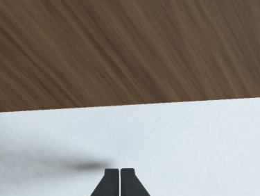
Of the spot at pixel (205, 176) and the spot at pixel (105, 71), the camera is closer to the spot at pixel (105, 71).
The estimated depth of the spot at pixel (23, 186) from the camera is 6 inches.
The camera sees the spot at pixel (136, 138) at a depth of 6 inches.
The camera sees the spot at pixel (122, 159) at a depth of 6 inches.
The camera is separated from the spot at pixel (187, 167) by 6 inches.
